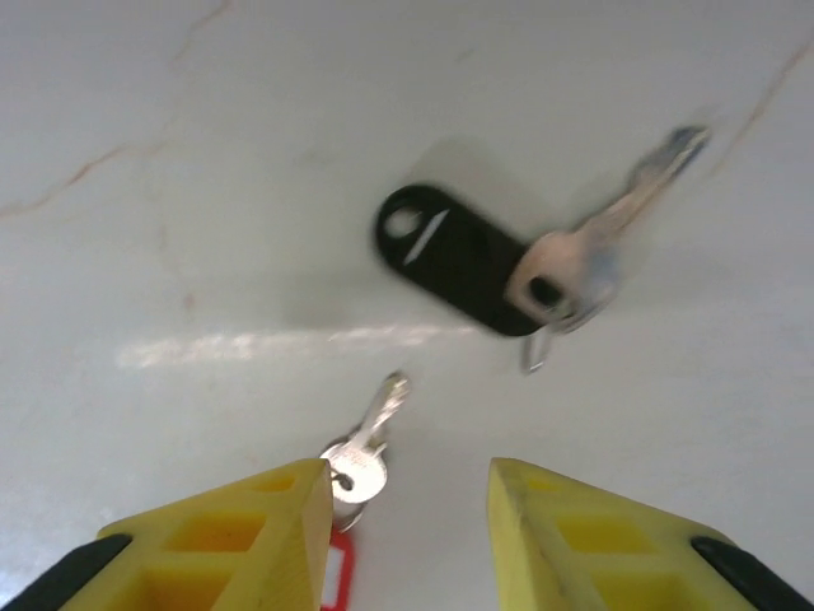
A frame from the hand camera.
is the gripper right of the small silver key at [361, 453]? Return JSON.
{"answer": true}
Along the camera's axes, how far is it from the small silver key at [361, 453] to the blurred black-tagged key at [461, 261] in each of left/right, up/down and forward/back? I need it in inches. Positive means left and up and forward. Return JSON.
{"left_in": -0.9, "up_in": 2.0, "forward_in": -0.9}
